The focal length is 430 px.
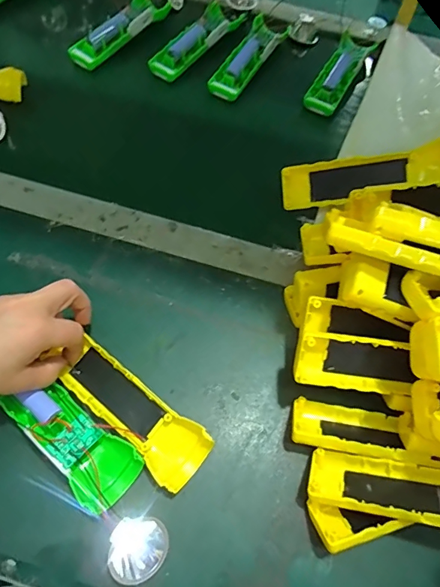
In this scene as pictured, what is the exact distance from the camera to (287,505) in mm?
347

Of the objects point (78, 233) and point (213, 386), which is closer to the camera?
point (213, 386)

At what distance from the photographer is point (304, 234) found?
0.406 m

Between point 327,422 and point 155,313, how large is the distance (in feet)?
0.607

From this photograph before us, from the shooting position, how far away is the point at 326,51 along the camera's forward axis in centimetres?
61.3

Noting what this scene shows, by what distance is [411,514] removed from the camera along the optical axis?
0.988 ft

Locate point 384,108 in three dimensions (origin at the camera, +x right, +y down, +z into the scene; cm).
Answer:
(15.5, -17.4, 40.6)

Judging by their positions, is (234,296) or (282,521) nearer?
(282,521)

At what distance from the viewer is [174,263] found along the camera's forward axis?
0.443 meters

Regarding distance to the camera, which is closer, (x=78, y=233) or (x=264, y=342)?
(x=264, y=342)

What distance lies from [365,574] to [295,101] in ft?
1.713

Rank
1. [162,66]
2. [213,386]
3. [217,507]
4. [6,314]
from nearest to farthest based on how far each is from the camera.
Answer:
[6,314]
[217,507]
[213,386]
[162,66]

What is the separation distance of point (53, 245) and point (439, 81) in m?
0.405

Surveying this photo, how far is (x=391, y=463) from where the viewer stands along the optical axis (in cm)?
33.6

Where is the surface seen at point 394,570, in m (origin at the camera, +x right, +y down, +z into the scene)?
(0.132, 0.210, 0.327)

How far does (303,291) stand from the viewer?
1.261 feet

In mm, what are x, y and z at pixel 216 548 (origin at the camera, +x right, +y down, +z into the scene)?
(-3, 196, 332)

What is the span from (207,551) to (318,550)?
0.086 meters

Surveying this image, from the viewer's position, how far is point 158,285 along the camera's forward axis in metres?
0.429

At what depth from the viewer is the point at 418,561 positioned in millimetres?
331

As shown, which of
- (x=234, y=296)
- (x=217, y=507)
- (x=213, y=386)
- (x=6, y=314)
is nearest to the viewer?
(x=6, y=314)

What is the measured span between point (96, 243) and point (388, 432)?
0.327 meters

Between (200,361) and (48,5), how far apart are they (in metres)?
0.652
